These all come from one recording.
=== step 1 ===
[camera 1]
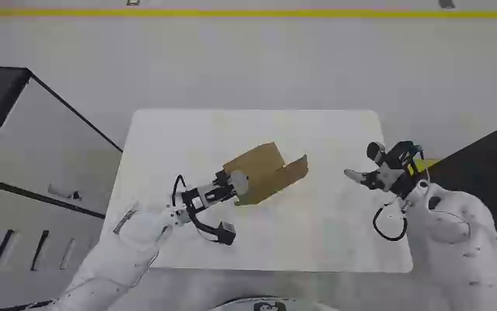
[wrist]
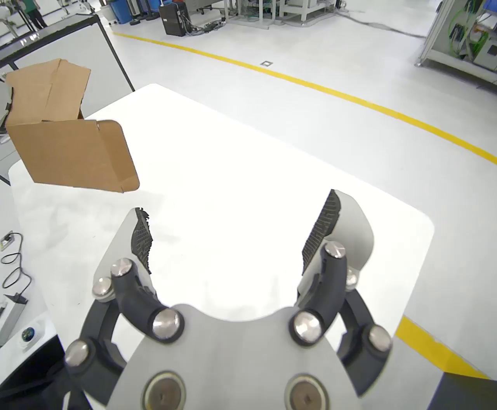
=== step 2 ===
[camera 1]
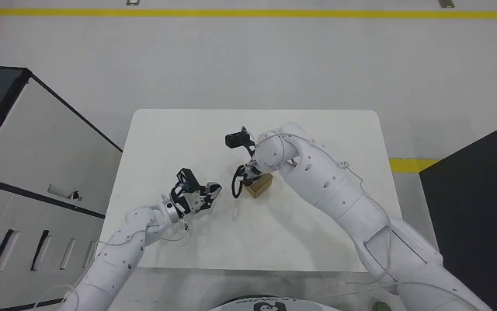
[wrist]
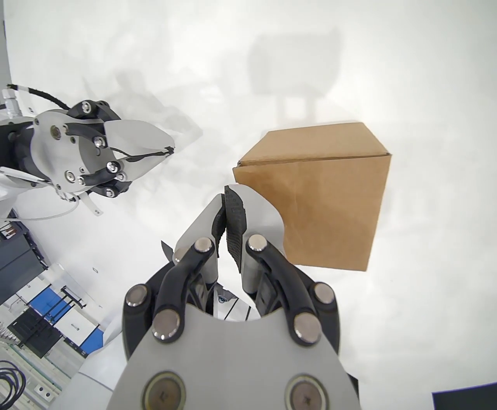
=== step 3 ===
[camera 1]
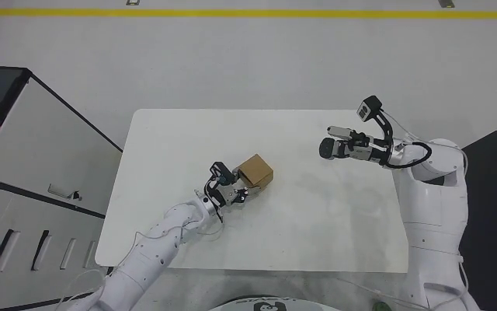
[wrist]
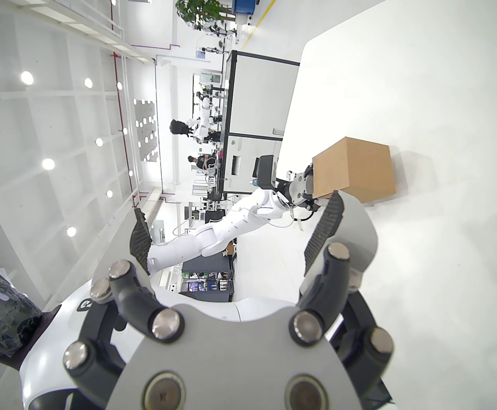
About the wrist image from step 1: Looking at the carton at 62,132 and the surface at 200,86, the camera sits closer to the carton at 62,132.
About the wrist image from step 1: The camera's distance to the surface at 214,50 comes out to 260.7 cm.
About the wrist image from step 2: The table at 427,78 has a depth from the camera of 11.9 cm.
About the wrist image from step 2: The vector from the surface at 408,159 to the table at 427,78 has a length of 6.2 cm.
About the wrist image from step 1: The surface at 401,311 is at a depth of 26.0 cm.
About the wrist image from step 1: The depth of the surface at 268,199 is 38.7 cm.
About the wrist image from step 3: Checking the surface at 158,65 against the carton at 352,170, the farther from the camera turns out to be the surface at 158,65.
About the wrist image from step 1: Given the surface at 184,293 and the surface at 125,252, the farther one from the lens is the surface at 184,293.
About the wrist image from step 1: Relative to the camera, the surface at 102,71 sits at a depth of 80.8 cm.
